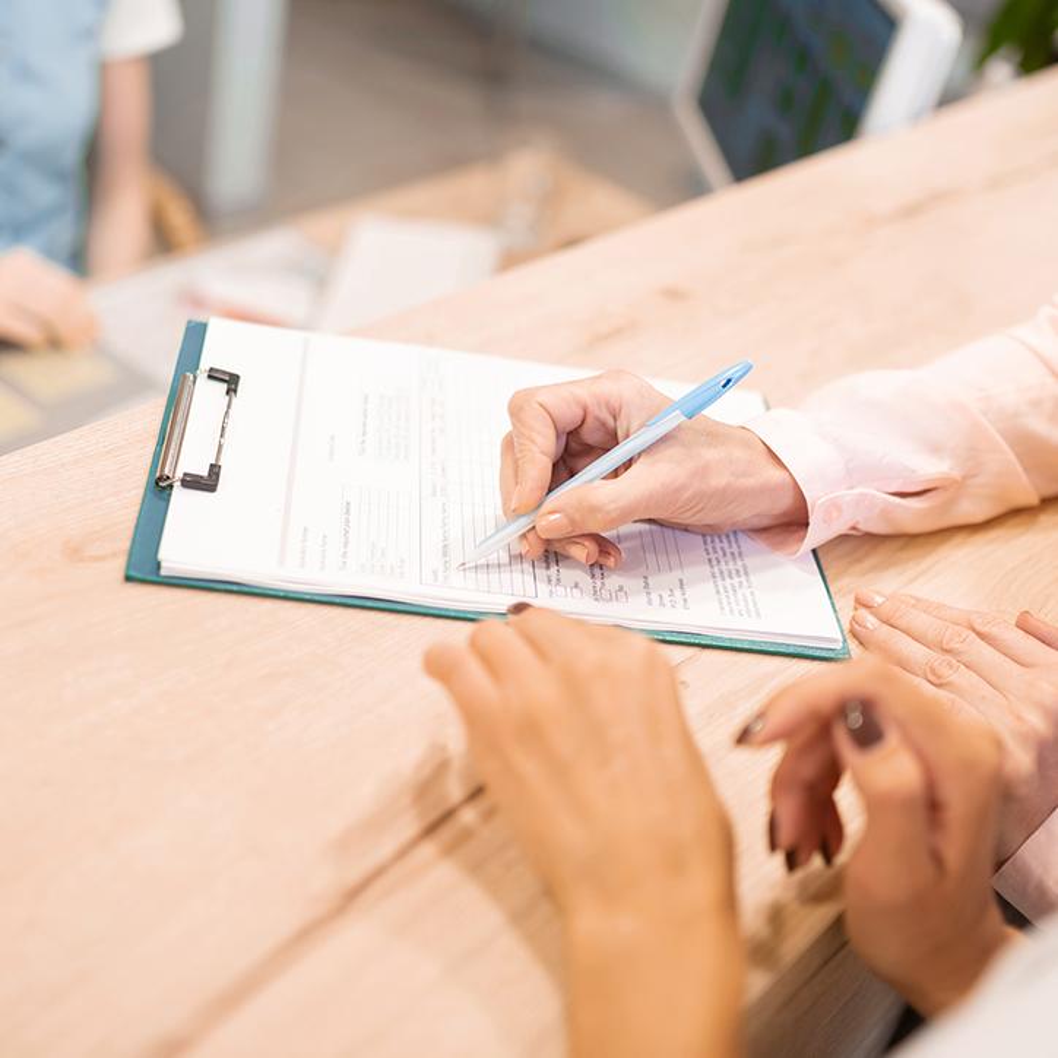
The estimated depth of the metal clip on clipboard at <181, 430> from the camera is 740 mm.
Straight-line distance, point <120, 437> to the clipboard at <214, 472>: 52 mm.
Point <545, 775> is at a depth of 618 mm.
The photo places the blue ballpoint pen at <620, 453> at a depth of 733 mm.
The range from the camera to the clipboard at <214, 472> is 726 mm.
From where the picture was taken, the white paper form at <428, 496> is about 750 mm away.
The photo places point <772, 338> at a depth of 911 mm.
